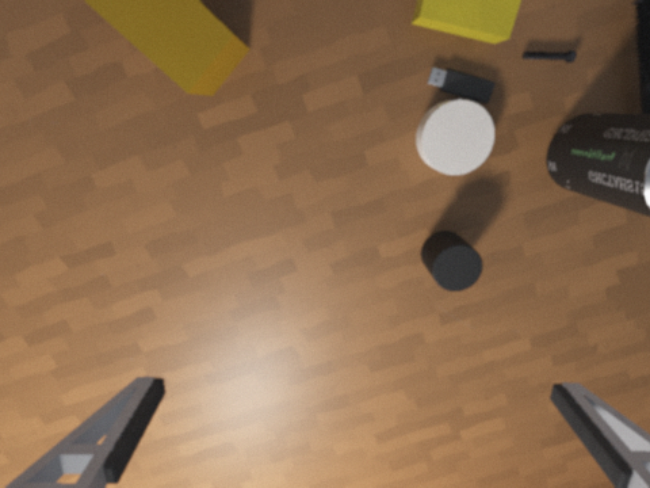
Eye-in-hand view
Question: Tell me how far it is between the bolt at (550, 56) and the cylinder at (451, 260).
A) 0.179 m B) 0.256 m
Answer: A

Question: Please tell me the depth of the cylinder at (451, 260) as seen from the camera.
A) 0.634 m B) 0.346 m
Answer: B

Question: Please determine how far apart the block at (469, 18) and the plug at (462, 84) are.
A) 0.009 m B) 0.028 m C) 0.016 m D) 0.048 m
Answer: D

